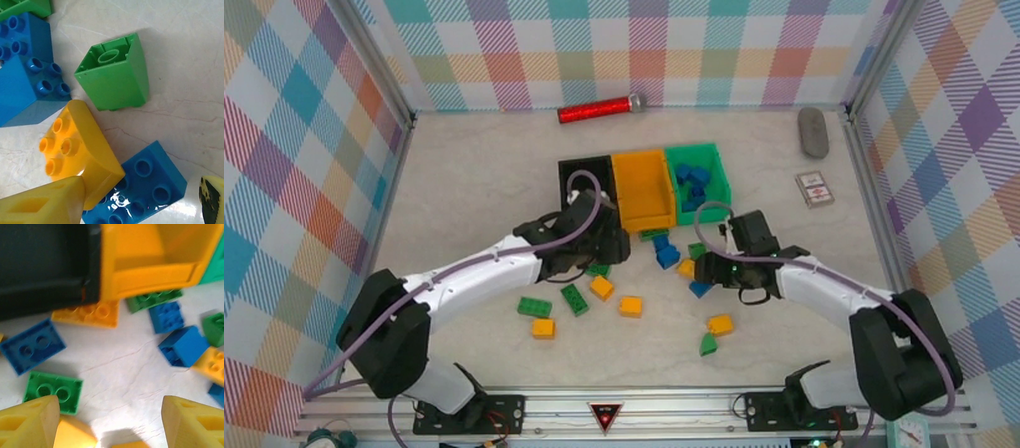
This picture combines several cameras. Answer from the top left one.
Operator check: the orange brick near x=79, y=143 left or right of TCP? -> left
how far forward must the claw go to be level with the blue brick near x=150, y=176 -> 0.7 centimeters
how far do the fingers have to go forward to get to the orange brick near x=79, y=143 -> 1.3 centimeters
